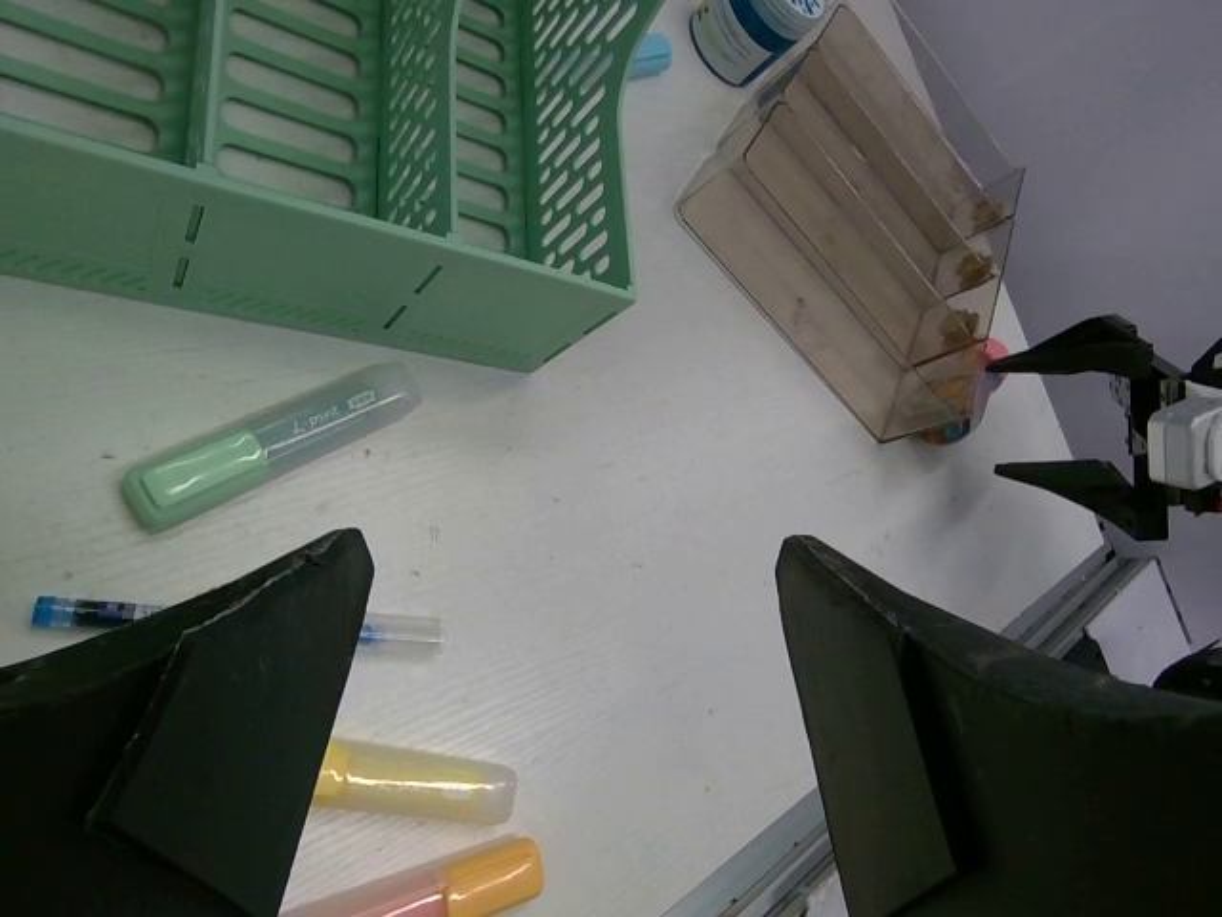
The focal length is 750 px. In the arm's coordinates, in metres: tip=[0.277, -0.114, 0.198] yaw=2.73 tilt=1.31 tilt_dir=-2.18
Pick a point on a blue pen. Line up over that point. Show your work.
Blue pen: pixel (392, 631)
Going straight down, the gripper lands at: (317, 644)
Gap right in the picture ~ 0.029 m
Gap up in the picture ~ 0.007 m
Picture right, in the arm's axes = (cos(yaw), sin(yaw)) = (cos(2.73), sin(2.73)) = (-0.916, 0.400)
Picture up, in the arm's axes = (-sin(yaw), cos(yaw)) = (-0.400, -0.916)
Move = gap right * picture right + gap up * picture up = 0.029 * (-0.916, 0.400) + 0.007 * (-0.400, -0.916) = (-0.029, 0.005) m
Target = tip + move = (0.277, -0.114) + (-0.029, 0.005) = (0.248, -0.109) m
Length of the move = sqrt((-0.029)**2 + 0.005**2) = 0.029 m
Lined up before the move (within 0.02 m)? 0.029 >= 0.02, so no
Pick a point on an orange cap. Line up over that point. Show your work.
Orange cap: pixel (493, 879)
Going straight down, the gripper lands at: (317, 644)
Gap right in the picture ~ 0.076 m
Gap up in the picture ~ -0.086 m
Picture right, in the arm's axes = (cos(yaw), sin(yaw)) = (cos(2.73), sin(2.73)) = (-0.916, 0.400)
Picture up, in the arm's axes = (-sin(yaw), cos(yaw)) = (-0.400, -0.916)
Move = gap right * picture right + gap up * picture up = 0.076 * (-0.916, 0.400) + (-0.086) * (-0.400, -0.916) = (-0.035, 0.109) m
Target = tip + move = (0.277, -0.114) + (-0.035, 0.109) = (0.242, -0.005) m
Length of the move = sqrt((-0.035)**2 + 0.109**2) = 0.114 m
Lined up before the move (within 0.02 m)? 0.114 >= 0.02, so no
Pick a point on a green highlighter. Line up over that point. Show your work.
Green highlighter: pixel (226, 463)
Going straight down, the gripper lands at: (317, 644)
Gap right in the picture ~ -0.046 m
Gap up in the picture ~ 0.060 m
Picture right, in the arm's axes = (cos(yaw), sin(yaw)) = (cos(2.73), sin(2.73)) = (-0.916, 0.400)
Picture up, in the arm's axes = (-sin(yaw), cos(yaw)) = (-0.400, -0.916)
Move = gap right * picture right + gap up * picture up = -0.046 * (-0.916, 0.400) + 0.060 * (-0.400, -0.916) = (0.018, -0.073) m
Target = tip + move = (0.277, -0.114) + (0.018, -0.073) = (0.295, -0.187) m
Length of the move = sqrt(0.018**2 + (-0.073)**2) = 0.075 m
Lined up before the move (within 0.02 m)? 0.075 >= 0.02, so no
